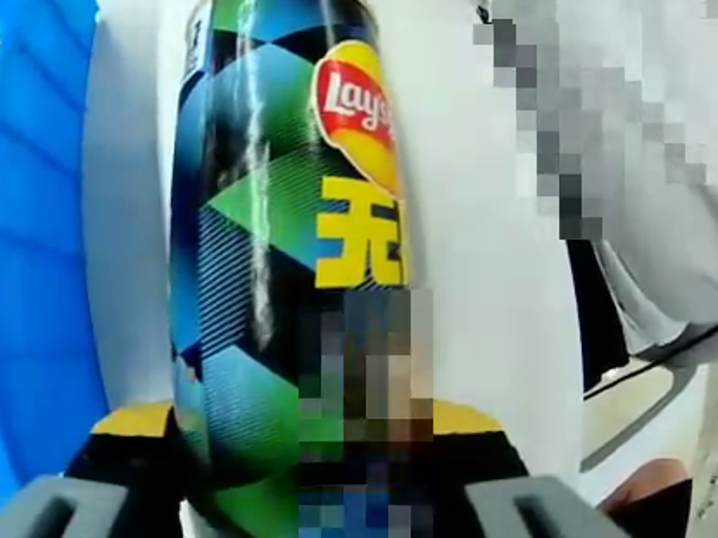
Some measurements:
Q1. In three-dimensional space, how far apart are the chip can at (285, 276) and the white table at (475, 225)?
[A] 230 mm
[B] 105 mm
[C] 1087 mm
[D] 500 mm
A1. B

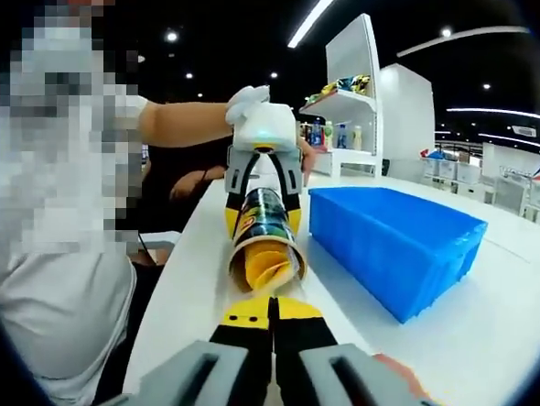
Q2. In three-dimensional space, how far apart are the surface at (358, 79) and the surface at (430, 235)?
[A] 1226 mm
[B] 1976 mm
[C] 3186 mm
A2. A

